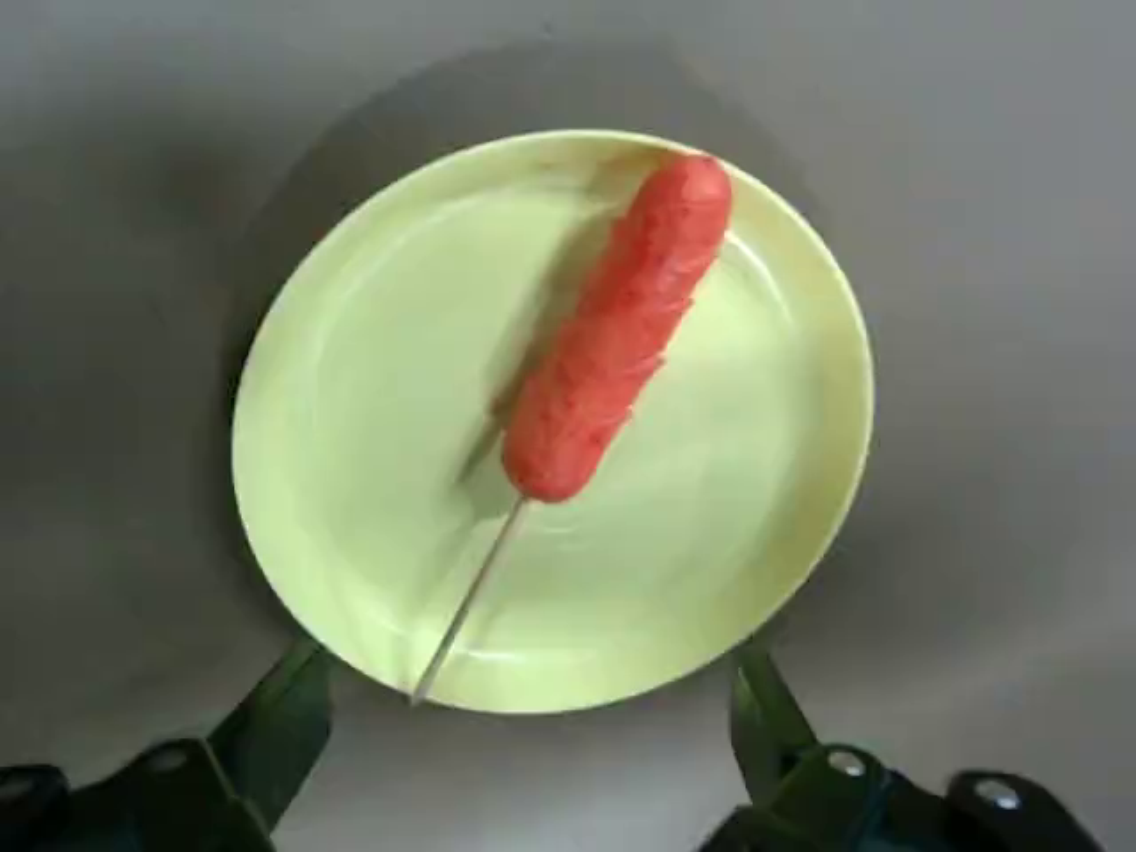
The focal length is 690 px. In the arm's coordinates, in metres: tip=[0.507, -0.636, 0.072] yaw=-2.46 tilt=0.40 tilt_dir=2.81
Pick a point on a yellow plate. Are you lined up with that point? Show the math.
Yellow plate: pixel (371, 428)
Where the gripper would land: (501, 512)
Gap right in the picture ~ -0.035 m
Gap up in the picture ~ 0.031 m
Picture right, in the arm's axes = (cos(yaw), sin(yaw)) = (cos(-2.46), sin(-2.46)) = (-0.777, -0.630)
Picture up, in the arm's axes = (-sin(yaw), cos(yaw)) = (0.630, -0.777)
Move = gap right * picture right + gap up * picture up = -0.035 * (-0.777, -0.630) + 0.031 * (0.630, -0.777) = (0.047, -0.002) m
Target = tip + move = (0.507, -0.636) + (0.047, -0.002) = (0.554, -0.638) m
Distance to move = sqrt(0.047**2 + (-0.002)**2) = 0.047 m
Lined up (within 0.02 m)? 0.047 >= 0.02, so no
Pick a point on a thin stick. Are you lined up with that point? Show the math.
Thin stick: pixel (469, 599)
Where the gripper would land: (501, 512)
Gap right in the picture ~ -0.013 m
Gap up in the picture ~ -0.028 m
Picture right, in the arm's axes = (cos(yaw), sin(yaw)) = (cos(-2.46), sin(-2.46)) = (-0.777, -0.630)
Picture up, in the arm's axes = (-sin(yaw), cos(yaw)) = (0.630, -0.777)
Move = gap right * picture right + gap up * picture up = -0.013 * (-0.777, -0.630) + (-0.028) * (0.630, -0.777) = (-0.008, 0.030) m
Target = tip + move = (0.507, -0.636) + (-0.008, 0.030) = (0.499, -0.606) m
Distance to move = sqrt((-0.008)**2 + 0.030**2) = 0.031 m
Lined up (within 0.02 m)? 0.031 >= 0.02, so no
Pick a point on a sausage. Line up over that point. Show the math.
Sausage: pixel (622, 331)
Where the gripper would land: (501, 512)
Gap right in the picture ~ 0.029 m
Gap up in the picture ~ 0.063 m
Picture right, in the arm's axes = (cos(yaw), sin(yaw)) = (cos(-2.46), sin(-2.46)) = (-0.777, -0.630)
Picture up, in the arm's axes = (-sin(yaw), cos(yaw)) = (0.630, -0.777)
Move = gap right * picture right + gap up * picture up = 0.029 * (-0.777, -0.630) + 0.063 * (0.630, -0.777) = (0.017, -0.067) m
Target = tip + move = (0.507, -0.636) + (0.017, -0.067) = (0.524, -0.703) m
Distance to move = sqrt(0.017**2 + (-0.067)**2) = 0.069 m
Lined up before the move (within 0.02 m)? 0.069 >= 0.02, so no
